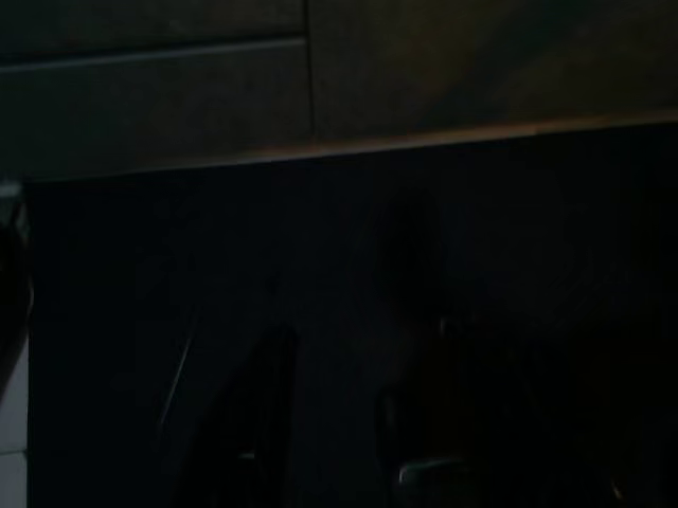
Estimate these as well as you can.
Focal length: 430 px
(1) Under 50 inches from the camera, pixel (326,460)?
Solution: Yes.
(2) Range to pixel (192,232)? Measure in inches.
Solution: 27.2
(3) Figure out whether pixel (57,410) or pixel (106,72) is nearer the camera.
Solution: pixel (106,72)
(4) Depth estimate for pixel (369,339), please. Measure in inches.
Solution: 26.6
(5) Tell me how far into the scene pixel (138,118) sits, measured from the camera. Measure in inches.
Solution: 18.3
